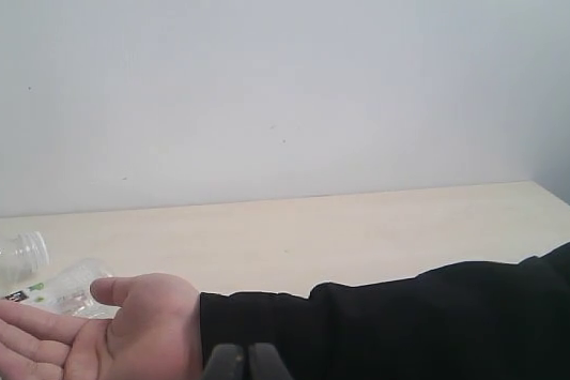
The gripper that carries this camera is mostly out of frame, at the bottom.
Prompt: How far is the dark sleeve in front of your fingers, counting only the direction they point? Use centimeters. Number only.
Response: 9.4

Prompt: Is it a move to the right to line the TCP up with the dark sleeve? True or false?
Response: True.

